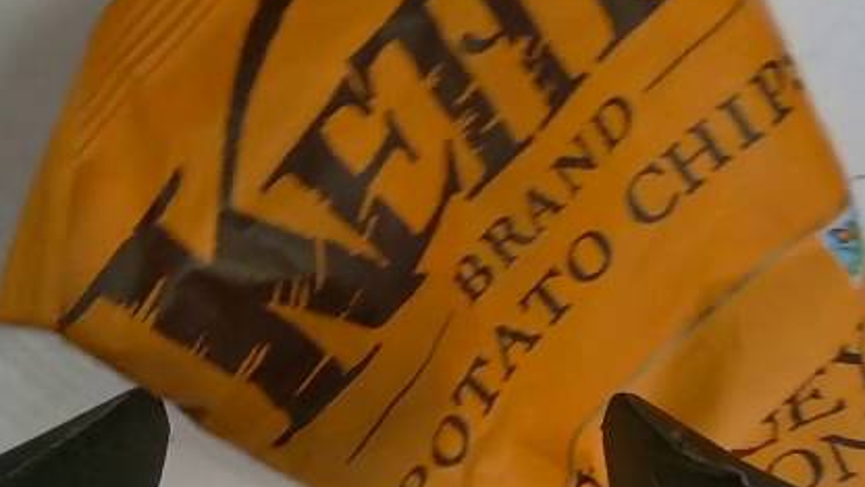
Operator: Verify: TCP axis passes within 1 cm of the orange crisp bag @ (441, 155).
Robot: no
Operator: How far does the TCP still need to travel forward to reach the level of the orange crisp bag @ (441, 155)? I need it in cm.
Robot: The orange crisp bag @ (441, 155) is 3.9 cm ahead.
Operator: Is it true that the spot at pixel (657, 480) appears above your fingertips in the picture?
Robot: No.
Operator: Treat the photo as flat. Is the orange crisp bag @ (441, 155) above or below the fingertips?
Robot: The orange crisp bag @ (441, 155) appears above the fingertips in the photo.
